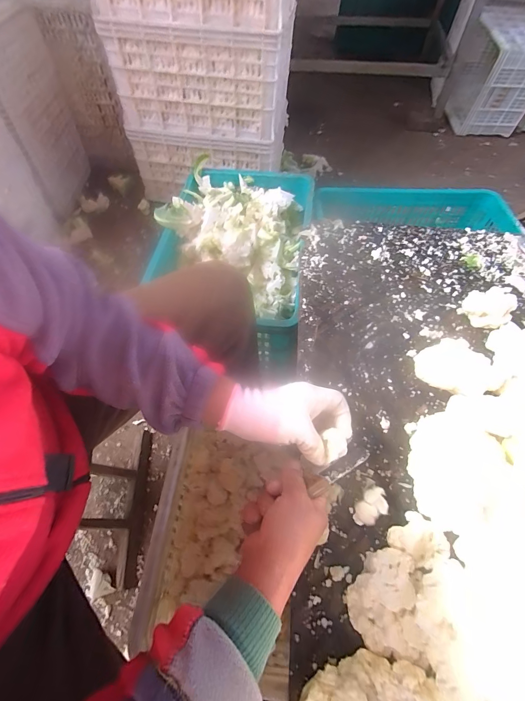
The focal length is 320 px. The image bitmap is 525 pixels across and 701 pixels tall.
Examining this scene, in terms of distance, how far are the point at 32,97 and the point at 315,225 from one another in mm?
1041

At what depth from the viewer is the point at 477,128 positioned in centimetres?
173.0

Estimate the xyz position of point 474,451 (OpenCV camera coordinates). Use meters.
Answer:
(0.258, 0.122, 0.395)

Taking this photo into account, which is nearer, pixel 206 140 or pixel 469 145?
pixel 206 140

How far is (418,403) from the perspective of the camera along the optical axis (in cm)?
46.7

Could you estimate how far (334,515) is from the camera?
0.394 meters

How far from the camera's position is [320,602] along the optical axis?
13.83 inches

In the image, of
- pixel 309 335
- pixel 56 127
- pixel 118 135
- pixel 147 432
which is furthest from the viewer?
pixel 118 135

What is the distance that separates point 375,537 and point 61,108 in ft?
5.199

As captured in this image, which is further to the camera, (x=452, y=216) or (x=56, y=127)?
(x=56, y=127)

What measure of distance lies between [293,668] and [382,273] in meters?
0.578

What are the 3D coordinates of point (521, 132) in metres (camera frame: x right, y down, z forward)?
(1.493, -1.257, 1.863)

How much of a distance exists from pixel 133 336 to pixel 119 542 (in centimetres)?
57.7

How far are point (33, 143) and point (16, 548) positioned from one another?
1.320 m

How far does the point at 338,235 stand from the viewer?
2.188 ft

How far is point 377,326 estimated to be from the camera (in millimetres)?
540

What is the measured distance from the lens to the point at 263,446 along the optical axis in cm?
60.4

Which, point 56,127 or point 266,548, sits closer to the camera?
point 266,548

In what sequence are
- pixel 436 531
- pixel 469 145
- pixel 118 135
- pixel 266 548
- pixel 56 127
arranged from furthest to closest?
pixel 469 145
pixel 118 135
pixel 56 127
pixel 436 531
pixel 266 548

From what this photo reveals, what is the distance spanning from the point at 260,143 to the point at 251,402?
3.388ft

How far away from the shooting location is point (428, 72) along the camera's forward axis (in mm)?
1571

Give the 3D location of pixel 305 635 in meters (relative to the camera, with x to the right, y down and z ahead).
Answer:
(0.045, 0.295, 0.338)

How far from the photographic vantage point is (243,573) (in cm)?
26.7
